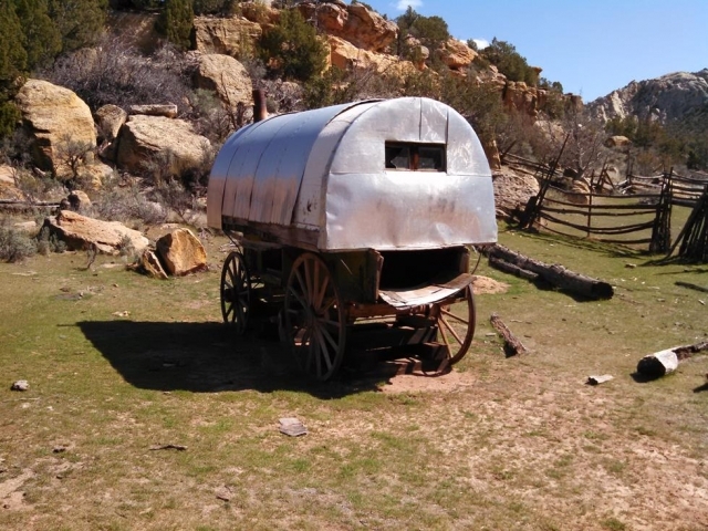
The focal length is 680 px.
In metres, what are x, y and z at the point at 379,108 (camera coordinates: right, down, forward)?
(0.29, -1.73, 7.58)

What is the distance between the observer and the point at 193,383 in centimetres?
799

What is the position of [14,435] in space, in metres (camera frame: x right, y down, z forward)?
(-2.99, 1.50, 6.03)

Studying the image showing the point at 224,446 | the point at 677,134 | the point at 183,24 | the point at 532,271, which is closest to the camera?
the point at 224,446

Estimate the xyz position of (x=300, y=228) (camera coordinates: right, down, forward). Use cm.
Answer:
(-62, -43, 787)

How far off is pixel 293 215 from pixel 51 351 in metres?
3.70

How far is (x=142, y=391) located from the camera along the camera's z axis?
751 cm

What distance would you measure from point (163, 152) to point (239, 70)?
9238mm

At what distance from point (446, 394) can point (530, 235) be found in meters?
14.8

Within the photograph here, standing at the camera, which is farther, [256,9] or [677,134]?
[677,134]

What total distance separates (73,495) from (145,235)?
12475 mm

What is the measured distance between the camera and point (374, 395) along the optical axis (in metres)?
7.73

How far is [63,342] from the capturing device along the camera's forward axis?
924 centimetres

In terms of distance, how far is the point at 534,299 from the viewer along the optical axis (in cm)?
1320

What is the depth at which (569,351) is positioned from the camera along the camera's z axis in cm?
973

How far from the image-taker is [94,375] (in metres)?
7.98

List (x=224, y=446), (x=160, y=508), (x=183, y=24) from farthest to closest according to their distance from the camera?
1. (x=183, y=24)
2. (x=224, y=446)
3. (x=160, y=508)

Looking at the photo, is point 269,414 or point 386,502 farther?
point 269,414

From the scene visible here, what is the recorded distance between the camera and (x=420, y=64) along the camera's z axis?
4547 centimetres

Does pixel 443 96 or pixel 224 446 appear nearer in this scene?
pixel 224 446

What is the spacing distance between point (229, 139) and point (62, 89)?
44.4 feet

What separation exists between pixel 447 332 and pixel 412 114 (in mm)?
4344

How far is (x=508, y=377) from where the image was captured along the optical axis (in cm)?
848
